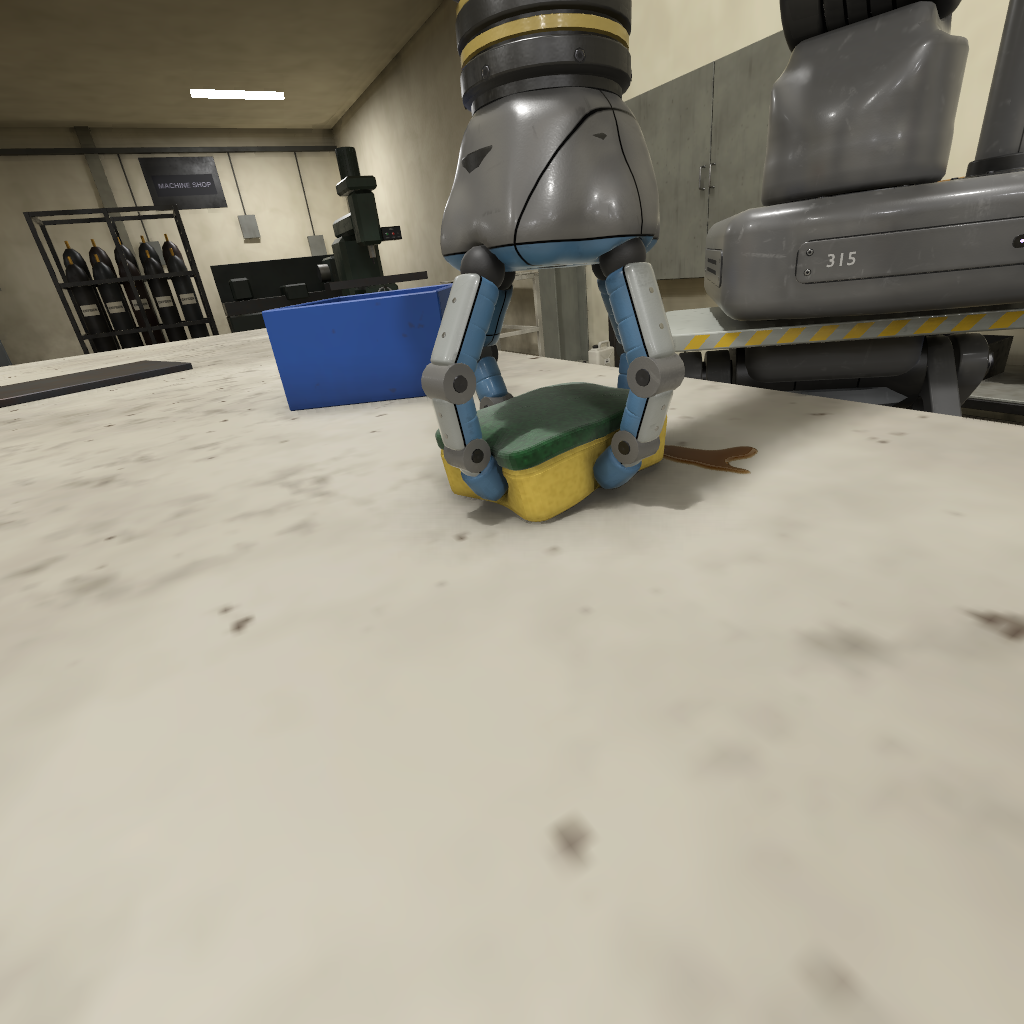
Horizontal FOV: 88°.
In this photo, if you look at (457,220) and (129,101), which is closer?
(457,220)

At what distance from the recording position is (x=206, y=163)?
891.1 cm

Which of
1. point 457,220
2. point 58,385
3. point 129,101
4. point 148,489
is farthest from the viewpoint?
point 129,101

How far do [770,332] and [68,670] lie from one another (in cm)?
47.8

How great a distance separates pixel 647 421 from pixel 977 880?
14.6 cm

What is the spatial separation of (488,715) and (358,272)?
7.425 meters

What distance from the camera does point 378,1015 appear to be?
0.074 meters

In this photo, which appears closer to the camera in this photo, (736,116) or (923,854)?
(923,854)

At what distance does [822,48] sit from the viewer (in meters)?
0.390

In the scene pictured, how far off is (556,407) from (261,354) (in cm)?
83.6

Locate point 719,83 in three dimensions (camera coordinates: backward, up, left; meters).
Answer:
(-3.049, 2.462, -1.192)

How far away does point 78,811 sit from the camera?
10.9 centimetres

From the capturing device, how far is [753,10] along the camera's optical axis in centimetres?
307.4

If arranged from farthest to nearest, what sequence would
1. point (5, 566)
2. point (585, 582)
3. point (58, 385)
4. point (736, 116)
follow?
point (736, 116) > point (58, 385) > point (5, 566) > point (585, 582)

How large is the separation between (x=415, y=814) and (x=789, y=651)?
0.093 meters

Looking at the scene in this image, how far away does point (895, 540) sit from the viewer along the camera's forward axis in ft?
0.551

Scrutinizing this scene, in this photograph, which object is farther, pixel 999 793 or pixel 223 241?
pixel 223 241

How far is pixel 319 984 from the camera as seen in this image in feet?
0.255

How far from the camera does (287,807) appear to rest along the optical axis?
0.105 m

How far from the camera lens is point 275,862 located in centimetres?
9.5

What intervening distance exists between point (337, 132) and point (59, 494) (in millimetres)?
11721

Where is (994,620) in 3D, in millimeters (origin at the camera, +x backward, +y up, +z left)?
(-131, -27, -119)

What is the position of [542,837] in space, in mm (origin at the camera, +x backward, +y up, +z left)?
(-94, -58, -5)
